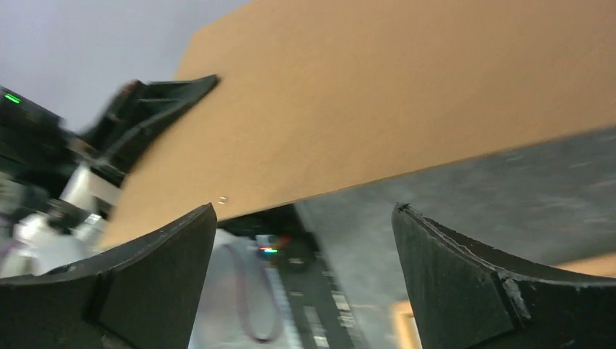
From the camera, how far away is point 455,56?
177mm

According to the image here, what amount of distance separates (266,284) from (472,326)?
0.540m

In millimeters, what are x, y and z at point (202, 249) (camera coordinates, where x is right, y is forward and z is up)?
(-43, 129, -30)

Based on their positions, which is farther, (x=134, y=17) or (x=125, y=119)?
(x=134, y=17)

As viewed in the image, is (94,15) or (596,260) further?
(94,15)

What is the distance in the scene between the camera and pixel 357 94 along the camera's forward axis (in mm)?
197

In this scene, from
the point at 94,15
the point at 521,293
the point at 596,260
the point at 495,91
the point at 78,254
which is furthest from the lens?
the point at 94,15

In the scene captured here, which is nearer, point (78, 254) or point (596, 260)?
point (78, 254)

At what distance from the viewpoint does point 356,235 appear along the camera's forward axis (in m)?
0.466

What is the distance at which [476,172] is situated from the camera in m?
0.366

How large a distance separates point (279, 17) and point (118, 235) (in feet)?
0.804

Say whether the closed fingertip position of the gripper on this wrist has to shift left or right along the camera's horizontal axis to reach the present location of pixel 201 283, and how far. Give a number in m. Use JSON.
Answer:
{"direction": "left", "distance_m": 0.041}

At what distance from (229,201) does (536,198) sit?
310 millimetres

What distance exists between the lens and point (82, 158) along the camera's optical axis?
0.872 feet

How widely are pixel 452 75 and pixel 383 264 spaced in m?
0.309

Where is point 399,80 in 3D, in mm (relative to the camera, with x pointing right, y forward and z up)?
(55, 187, 57)

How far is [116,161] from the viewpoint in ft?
0.872

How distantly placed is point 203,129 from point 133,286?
0.652ft

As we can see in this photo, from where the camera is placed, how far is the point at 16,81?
0.548m

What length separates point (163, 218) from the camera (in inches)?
8.70

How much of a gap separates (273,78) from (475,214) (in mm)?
272

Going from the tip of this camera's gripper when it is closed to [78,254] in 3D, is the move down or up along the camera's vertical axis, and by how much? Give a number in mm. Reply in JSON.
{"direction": "down", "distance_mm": 45}

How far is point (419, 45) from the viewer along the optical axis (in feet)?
0.639

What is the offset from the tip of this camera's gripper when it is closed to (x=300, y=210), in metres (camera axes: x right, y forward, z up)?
(-0.009, 0.411, -0.045)

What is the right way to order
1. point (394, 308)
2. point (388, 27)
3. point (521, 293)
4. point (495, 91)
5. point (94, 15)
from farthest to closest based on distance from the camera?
point (94, 15) → point (394, 308) → point (388, 27) → point (495, 91) → point (521, 293)

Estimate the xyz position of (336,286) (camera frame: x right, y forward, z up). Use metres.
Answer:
(0.045, 0.470, -0.166)

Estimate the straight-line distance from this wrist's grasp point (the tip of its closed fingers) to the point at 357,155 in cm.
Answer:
4.6
